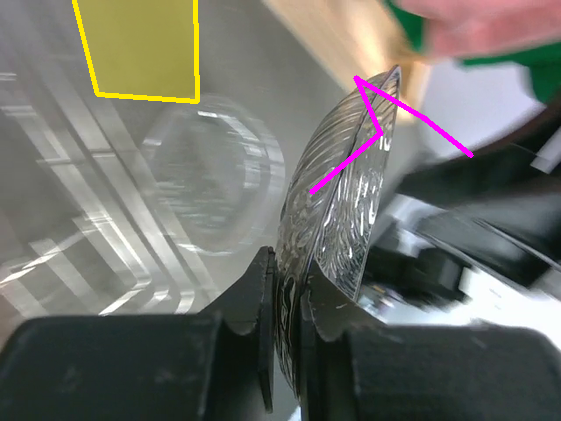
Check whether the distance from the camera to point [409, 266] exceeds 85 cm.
no
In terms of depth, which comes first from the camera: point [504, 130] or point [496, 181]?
point [496, 181]
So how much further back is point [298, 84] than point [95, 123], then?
14.7 cm
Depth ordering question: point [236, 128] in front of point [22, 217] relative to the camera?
no
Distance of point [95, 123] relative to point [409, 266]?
43.1 cm
